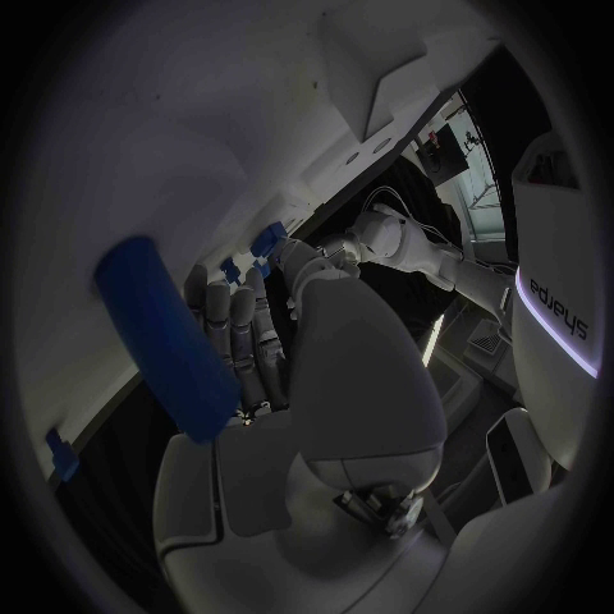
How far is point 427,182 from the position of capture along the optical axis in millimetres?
1018

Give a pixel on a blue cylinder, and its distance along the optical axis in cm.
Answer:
[160, 338], 2.9 cm

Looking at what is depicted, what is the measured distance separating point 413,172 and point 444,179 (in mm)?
299

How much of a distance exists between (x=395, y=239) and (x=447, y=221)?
1194 mm

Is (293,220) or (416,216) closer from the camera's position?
(293,220)

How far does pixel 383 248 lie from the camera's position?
0.34 m

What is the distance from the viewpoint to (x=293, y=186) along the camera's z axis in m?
0.12

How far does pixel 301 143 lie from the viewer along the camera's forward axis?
0.07 m

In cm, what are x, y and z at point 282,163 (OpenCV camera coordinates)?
(-1.1, -6.1, 8.0)

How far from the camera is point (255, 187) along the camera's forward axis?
82mm

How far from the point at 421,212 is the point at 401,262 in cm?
100.9

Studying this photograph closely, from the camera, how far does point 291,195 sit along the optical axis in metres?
0.13

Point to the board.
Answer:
(193, 142)

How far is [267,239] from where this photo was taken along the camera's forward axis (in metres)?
0.13

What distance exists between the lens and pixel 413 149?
3.446ft

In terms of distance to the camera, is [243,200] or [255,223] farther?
[255,223]

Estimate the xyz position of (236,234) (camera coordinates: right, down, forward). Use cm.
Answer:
(-4.9, -4.1, 11.6)

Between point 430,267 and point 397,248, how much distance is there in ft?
0.49

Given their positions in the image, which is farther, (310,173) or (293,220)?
(293,220)
